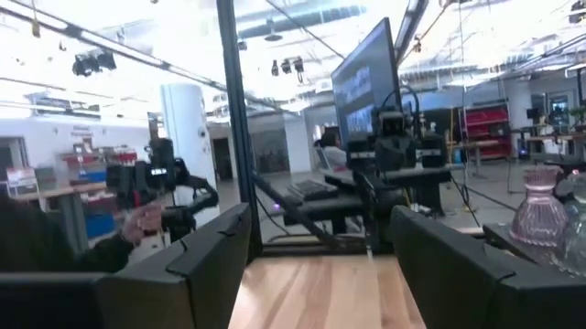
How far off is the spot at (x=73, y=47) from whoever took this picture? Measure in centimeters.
It's 385 centimeters away.

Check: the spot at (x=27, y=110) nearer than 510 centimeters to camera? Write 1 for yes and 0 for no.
1

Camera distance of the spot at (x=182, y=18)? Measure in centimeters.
Approximately 392 centimeters.

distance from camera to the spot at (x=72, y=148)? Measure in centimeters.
I'd say 381 centimeters.

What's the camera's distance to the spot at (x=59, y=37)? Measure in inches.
The camera is 145 inches from the spot at (x=59, y=37).

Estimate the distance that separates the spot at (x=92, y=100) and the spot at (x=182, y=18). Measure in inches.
68 inches or so.

